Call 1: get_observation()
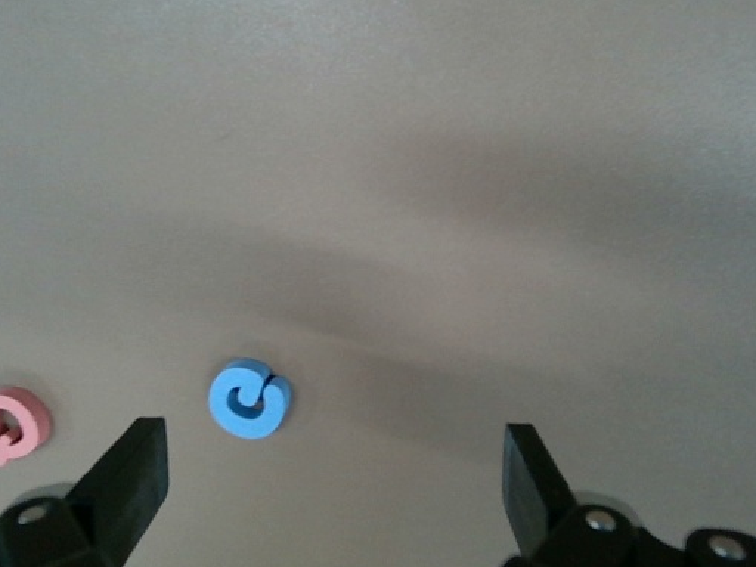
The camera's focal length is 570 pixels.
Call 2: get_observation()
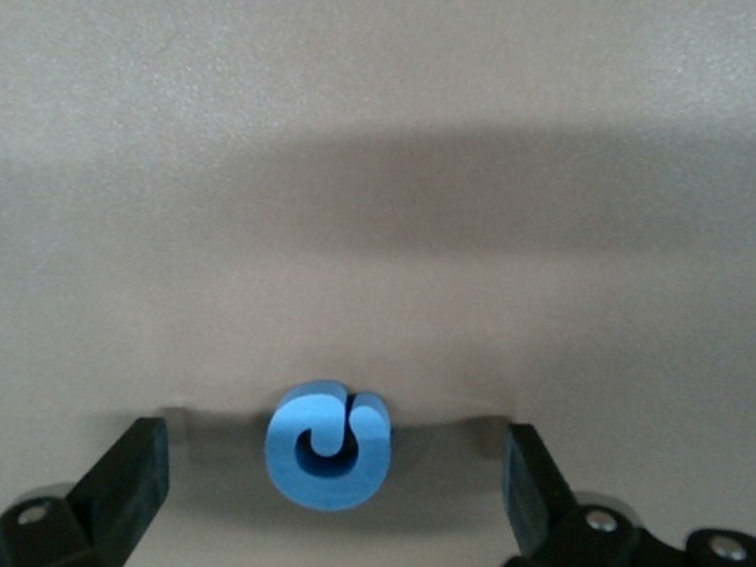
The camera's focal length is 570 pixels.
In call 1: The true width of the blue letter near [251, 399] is 3.2 cm.
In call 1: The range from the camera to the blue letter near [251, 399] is 23.0 cm.
